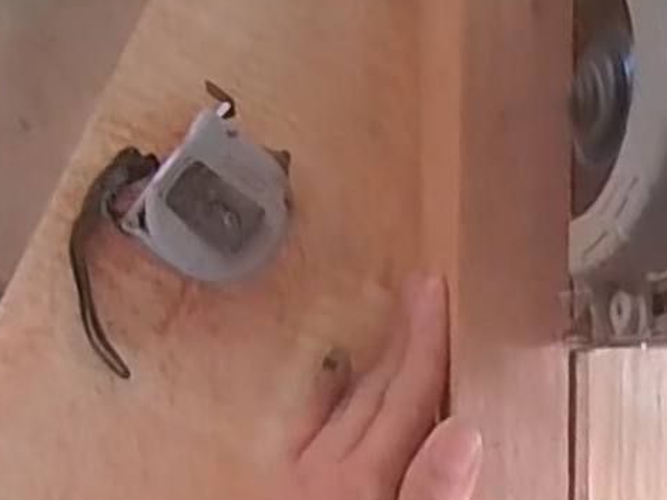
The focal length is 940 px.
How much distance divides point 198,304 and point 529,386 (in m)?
0.141

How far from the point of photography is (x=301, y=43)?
41.3cm

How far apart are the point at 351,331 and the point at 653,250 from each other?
152mm

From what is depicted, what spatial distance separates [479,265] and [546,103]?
0.214 ft

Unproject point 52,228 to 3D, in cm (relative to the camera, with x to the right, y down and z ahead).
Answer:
(-11.7, -0.9, 39.2)

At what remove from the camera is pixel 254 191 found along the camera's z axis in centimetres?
36.8

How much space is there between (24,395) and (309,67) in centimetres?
18.5

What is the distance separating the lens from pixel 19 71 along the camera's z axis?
1090 millimetres

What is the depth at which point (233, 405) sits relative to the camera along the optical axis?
0.401 metres

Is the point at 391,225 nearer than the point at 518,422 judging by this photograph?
No

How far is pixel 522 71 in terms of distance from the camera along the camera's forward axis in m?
0.350

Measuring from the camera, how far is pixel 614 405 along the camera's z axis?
34.9cm

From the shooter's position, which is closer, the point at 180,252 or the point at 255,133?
the point at 180,252

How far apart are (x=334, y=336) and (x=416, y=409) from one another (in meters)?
0.069

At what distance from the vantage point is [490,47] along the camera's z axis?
1.149 ft

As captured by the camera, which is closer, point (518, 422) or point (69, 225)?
point (518, 422)

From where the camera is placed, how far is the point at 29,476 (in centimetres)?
38.8

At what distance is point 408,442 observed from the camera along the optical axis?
1.128ft

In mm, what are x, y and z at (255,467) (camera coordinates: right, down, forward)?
(-33, 93, 399)

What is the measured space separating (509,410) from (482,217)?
2.81 inches

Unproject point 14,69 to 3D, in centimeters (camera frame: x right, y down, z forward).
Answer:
(-36.9, -20.9, 108.9)
